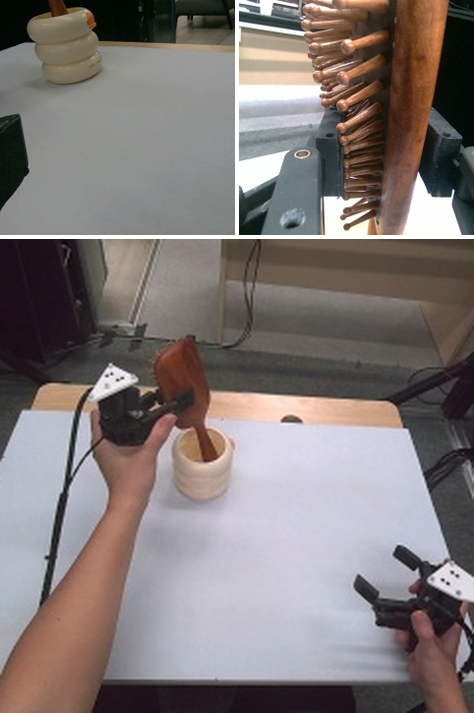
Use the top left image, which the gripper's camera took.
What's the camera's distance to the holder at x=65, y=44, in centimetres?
Roughly 33.1 centimetres.
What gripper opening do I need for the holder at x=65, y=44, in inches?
Roughly 3.9 inches.
